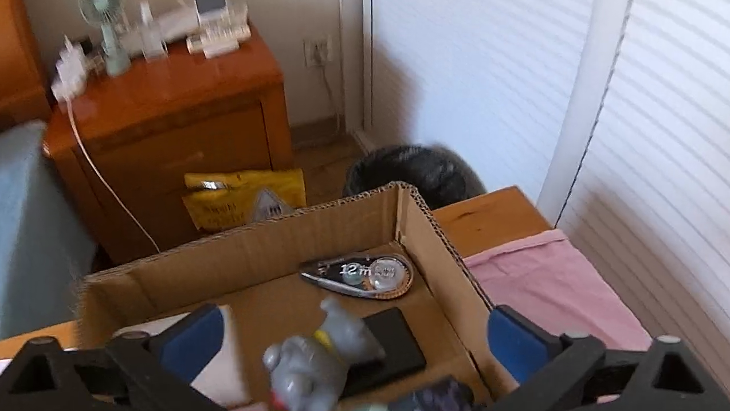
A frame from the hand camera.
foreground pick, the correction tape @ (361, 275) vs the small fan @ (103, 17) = correction tape
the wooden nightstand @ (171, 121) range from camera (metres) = 0.705
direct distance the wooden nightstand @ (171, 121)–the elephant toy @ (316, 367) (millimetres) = 621
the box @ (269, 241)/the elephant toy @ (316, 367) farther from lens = box
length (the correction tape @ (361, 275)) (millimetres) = 84
